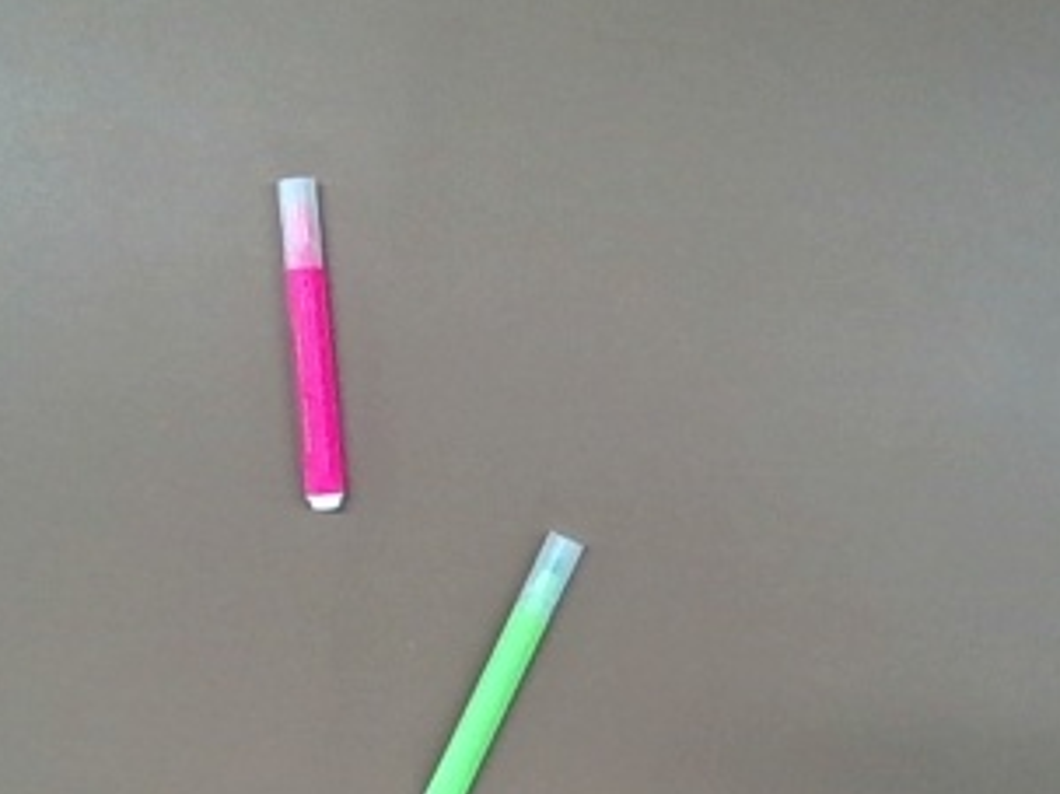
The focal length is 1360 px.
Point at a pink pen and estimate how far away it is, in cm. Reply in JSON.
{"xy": [295, 194], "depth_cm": 53.7}
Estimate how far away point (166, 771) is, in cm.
58.3
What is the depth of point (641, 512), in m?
0.56
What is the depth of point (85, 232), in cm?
54.7
